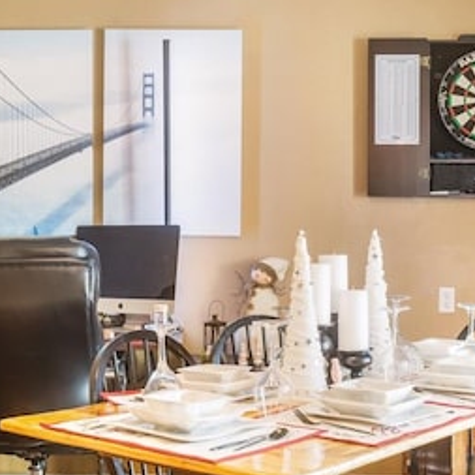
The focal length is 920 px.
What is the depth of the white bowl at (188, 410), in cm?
189.3
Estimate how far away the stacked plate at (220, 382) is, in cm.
224.0
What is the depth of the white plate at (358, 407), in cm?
201.0
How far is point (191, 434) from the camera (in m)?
1.881
